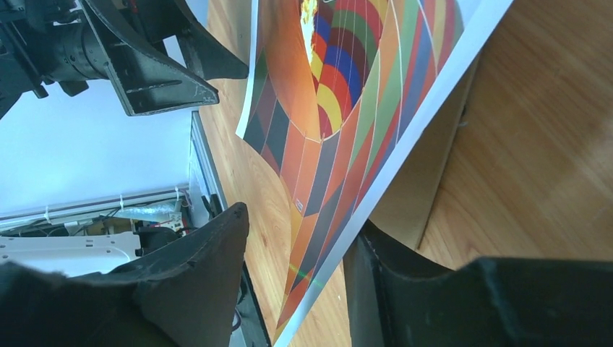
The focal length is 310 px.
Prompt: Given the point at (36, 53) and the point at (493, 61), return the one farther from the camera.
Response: point at (36, 53)

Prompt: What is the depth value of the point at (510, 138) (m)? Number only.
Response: 0.120

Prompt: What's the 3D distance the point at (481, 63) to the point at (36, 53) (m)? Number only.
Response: 0.382

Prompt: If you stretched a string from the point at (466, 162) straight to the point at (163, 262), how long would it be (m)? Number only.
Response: 0.126

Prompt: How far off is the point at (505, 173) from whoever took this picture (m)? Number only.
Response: 0.124

